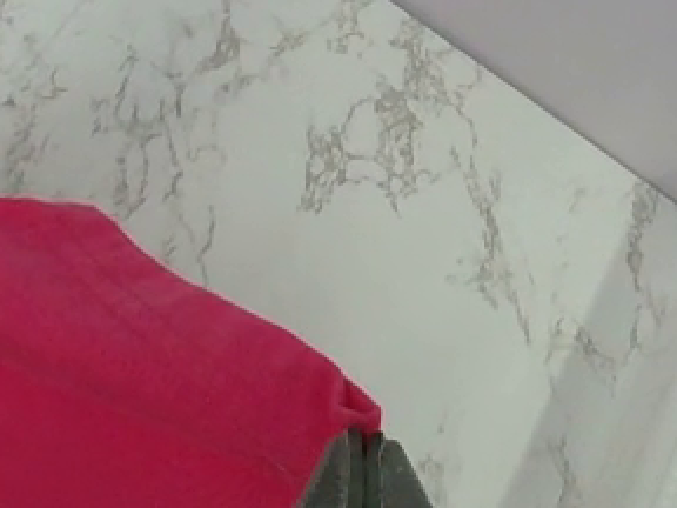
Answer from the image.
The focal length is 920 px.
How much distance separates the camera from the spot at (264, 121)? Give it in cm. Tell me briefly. Around 49.4 cm.
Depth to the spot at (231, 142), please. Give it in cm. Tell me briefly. 48.6 cm from the camera.
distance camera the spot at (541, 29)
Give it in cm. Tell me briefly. Around 49.8 cm.
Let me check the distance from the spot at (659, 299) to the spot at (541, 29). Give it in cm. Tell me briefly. It comes to 17.3 cm.
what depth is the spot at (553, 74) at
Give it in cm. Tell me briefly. About 52.1 cm.
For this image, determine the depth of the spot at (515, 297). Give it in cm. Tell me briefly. About 51.1 cm from the camera.
